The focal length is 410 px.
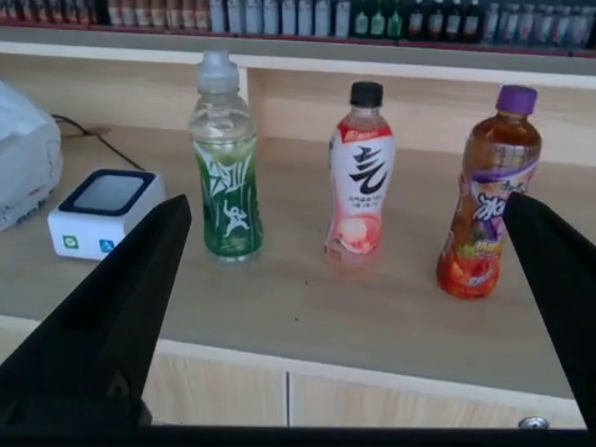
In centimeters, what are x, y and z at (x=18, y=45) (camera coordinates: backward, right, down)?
(-69.2, -45.9, -29.3)

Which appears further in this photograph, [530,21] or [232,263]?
[530,21]

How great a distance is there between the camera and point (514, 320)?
0.382 m

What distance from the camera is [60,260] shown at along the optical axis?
18.54 inches

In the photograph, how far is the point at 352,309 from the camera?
40.0 centimetres

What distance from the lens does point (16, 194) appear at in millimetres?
532

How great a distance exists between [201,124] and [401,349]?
260 mm

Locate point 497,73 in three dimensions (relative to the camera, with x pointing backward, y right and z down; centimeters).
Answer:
(-55.8, 28.2, -21.2)

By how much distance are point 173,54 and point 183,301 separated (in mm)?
406

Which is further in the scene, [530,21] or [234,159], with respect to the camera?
[530,21]

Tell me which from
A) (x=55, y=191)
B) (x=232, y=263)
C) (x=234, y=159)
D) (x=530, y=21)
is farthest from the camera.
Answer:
(x=530, y=21)

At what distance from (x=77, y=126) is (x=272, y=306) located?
0.634 m

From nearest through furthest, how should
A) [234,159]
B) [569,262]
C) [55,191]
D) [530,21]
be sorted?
[569,262]
[234,159]
[55,191]
[530,21]

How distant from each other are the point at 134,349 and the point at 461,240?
34.2 centimetres

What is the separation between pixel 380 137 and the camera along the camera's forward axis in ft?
1.067

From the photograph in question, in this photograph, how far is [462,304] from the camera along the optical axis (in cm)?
40.2

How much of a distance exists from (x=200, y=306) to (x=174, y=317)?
0.086ft

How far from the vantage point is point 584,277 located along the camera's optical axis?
0.085 meters

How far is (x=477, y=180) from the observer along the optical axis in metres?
0.331

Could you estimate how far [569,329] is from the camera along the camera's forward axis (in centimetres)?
8.8

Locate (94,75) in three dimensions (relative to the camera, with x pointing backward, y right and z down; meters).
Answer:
(-0.771, -0.374, -0.275)

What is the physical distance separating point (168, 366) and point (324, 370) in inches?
5.64
